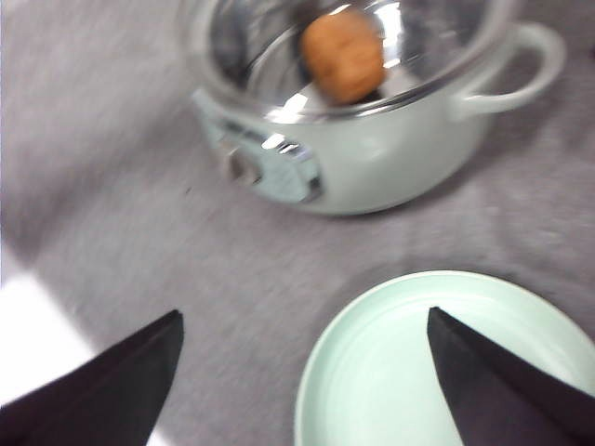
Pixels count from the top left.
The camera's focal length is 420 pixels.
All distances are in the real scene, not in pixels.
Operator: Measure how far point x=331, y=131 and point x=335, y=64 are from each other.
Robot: 9.8 centimeters or so.
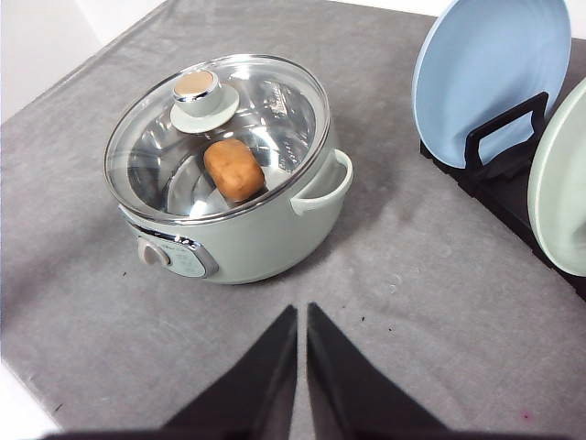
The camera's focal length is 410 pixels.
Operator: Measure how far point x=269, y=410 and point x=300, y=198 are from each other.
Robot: 31.2 centimeters or so.
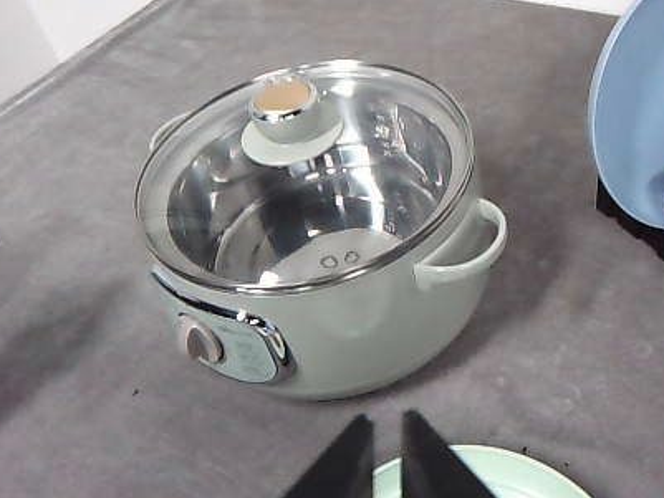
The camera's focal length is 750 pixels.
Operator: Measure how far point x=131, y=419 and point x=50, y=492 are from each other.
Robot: 7.2 centimeters or so.
